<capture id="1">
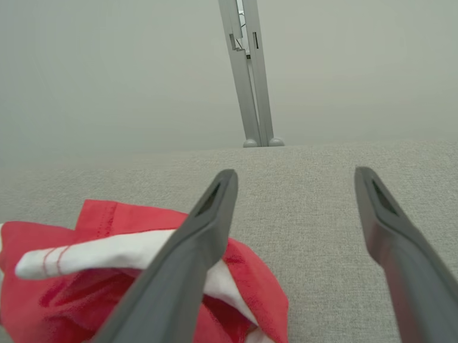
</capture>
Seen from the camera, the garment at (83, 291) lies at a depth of 15.9 cm.
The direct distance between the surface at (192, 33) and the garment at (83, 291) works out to 62.7 cm.
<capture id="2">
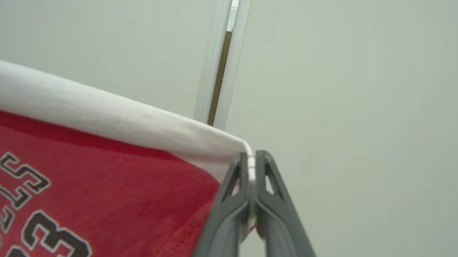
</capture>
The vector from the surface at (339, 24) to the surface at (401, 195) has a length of 42.4 cm.
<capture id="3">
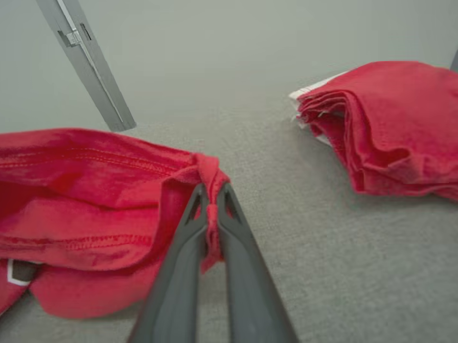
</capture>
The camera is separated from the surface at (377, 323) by 12.0 cm.
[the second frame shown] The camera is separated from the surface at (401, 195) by 59.6 cm.
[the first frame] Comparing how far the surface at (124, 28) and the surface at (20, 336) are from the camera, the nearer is the surface at (20, 336).
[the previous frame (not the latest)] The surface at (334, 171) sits 62.5 cm from the camera.
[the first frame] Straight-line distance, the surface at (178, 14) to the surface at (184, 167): 40.4 cm.
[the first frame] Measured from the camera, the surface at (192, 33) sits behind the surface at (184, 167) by 22.5 cm.
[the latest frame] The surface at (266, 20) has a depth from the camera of 54.2 cm.
